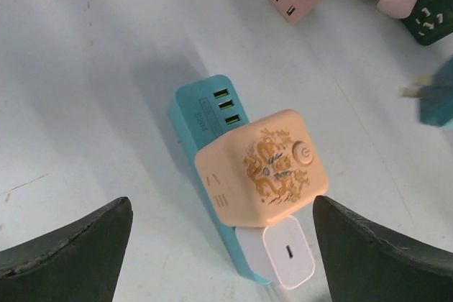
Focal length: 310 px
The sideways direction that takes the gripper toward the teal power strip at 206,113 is left.
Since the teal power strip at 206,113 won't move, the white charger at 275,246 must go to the left in the image to meet it.
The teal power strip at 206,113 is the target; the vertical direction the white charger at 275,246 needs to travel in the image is up.
